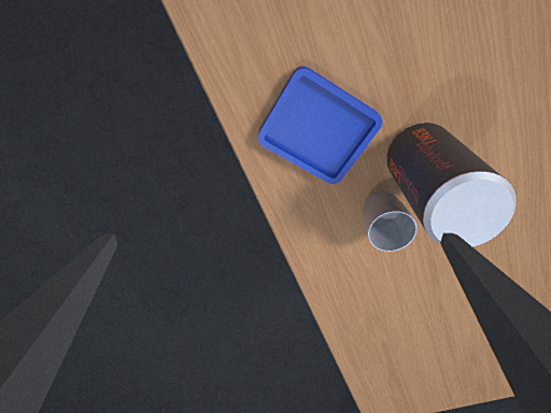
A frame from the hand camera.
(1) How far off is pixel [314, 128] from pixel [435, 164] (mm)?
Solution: 120
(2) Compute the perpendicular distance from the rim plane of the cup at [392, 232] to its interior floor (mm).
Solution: 45
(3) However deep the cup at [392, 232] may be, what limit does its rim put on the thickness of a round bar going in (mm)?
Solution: 45
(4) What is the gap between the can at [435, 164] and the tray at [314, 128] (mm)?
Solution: 22
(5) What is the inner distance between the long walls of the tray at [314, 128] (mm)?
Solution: 70
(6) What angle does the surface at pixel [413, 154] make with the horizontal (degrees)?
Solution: 90
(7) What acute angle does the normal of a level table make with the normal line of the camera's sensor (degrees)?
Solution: 30
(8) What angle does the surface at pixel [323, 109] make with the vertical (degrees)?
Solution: 90
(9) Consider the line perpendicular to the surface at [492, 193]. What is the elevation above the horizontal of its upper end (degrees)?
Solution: 90
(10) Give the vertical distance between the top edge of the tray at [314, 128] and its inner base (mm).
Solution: 9
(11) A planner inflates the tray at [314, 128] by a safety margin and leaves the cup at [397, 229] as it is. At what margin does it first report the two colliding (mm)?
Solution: 41
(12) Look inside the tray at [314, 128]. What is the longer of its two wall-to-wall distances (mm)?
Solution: 84
